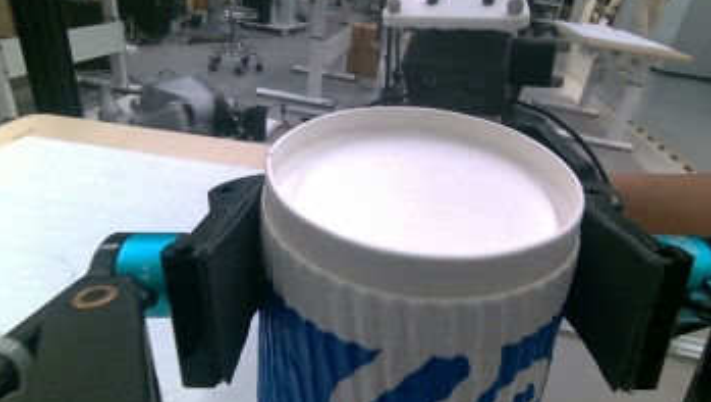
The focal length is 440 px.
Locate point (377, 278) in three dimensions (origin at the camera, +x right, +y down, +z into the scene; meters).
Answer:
(0.003, 0.011, 0.065)

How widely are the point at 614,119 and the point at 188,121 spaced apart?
8.937ft

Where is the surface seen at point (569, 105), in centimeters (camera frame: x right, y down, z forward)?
(171.8, -76.9, 351.0)

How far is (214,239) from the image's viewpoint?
0.076 meters

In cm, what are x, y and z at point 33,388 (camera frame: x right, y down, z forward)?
(-3.6, 2.1, 5.0)

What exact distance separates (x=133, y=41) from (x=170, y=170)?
358.8 centimetres

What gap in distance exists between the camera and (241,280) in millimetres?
85

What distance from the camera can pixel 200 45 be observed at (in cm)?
370.4

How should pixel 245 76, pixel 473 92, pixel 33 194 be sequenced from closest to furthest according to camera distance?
pixel 473 92 < pixel 33 194 < pixel 245 76

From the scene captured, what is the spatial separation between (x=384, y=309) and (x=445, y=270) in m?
0.011

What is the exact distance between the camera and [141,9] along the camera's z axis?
364.0cm

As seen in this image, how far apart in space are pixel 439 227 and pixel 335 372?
3.0cm

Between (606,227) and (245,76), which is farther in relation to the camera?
(245,76)

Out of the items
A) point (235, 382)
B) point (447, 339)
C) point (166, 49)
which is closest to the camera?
point (447, 339)

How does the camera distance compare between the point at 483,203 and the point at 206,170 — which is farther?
the point at 206,170

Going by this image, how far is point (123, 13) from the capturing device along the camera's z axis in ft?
11.849

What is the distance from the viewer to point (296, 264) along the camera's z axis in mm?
72

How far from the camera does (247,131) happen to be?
1936 mm

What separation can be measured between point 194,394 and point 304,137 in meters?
0.213

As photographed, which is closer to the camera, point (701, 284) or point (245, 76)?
point (701, 284)

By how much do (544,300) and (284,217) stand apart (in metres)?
0.045

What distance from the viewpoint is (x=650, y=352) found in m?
0.073

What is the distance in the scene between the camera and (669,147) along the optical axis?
278.5 centimetres
